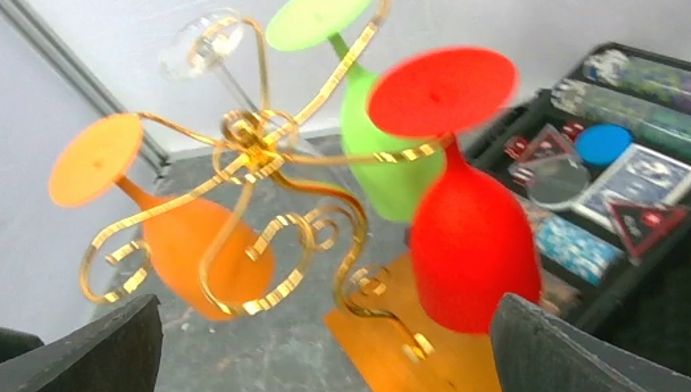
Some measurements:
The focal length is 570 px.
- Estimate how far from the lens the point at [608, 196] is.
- 527 mm
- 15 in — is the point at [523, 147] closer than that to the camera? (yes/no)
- no
